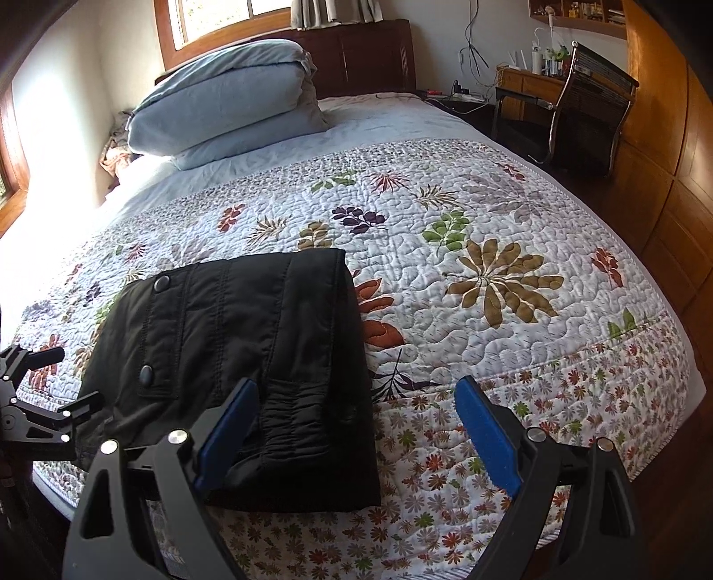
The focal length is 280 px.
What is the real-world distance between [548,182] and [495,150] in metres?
0.180

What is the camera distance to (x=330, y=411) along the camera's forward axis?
0.133 metres

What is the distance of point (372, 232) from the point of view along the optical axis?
1.138 feet

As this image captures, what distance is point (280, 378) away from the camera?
145 millimetres

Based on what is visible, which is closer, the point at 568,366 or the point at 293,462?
the point at 293,462

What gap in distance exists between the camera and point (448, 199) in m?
0.378

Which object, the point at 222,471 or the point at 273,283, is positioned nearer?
the point at 222,471

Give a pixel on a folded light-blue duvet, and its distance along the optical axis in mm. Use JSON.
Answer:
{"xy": [227, 103], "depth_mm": 624}

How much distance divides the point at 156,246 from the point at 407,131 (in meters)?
0.701

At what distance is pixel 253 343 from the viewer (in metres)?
0.158

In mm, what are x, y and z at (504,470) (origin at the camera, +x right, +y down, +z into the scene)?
(46, 51, 65)

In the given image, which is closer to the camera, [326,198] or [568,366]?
[568,366]

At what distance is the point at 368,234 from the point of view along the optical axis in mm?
346

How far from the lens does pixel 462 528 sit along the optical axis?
13.4cm

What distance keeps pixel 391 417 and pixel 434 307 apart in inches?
4.45

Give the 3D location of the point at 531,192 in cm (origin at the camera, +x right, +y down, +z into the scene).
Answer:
(30.4, -19.5, 37.4)

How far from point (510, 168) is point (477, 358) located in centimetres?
44.9

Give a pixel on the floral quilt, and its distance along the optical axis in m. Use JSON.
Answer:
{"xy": [490, 277], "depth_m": 0.267}

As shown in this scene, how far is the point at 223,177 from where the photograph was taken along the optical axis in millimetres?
656

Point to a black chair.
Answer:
(579, 103)
